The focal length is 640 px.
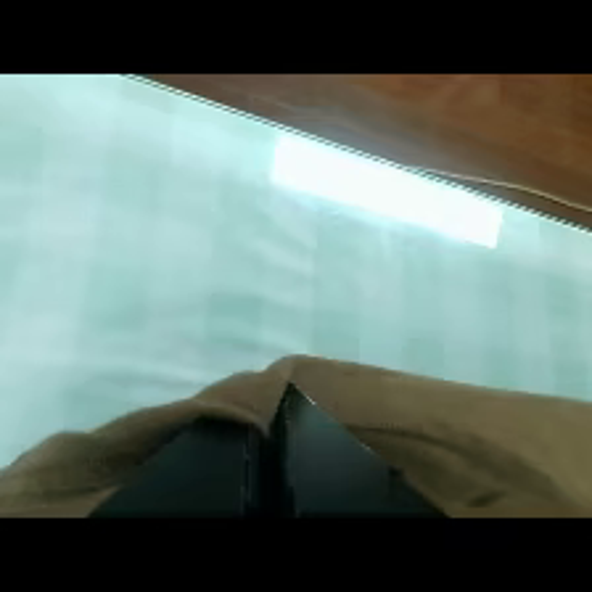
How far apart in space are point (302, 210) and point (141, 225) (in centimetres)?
12.2

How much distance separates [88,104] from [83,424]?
8.14 inches

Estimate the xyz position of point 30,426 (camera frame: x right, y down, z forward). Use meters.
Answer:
(-0.133, 0.065, 0.343)

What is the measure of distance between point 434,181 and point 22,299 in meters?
0.342

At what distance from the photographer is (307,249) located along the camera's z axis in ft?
1.497

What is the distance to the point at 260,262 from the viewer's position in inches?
17.17

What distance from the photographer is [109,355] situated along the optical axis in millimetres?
373

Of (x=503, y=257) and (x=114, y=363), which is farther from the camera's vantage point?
(x=503, y=257)

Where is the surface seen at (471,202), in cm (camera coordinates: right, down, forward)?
(16.8, -8.9, 54.5)

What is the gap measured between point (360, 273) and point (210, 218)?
12.1 cm

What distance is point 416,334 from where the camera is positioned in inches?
18.75

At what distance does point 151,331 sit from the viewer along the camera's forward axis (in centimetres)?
38.8

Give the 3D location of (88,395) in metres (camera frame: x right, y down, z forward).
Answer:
(-0.107, 0.051, 0.361)

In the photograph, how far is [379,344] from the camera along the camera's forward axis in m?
0.458

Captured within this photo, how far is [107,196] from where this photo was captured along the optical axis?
401 millimetres

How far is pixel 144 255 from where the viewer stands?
400mm

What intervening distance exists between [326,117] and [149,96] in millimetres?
142

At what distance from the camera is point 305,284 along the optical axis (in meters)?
0.447

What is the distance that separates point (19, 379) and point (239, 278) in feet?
0.496

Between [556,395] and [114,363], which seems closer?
[114,363]
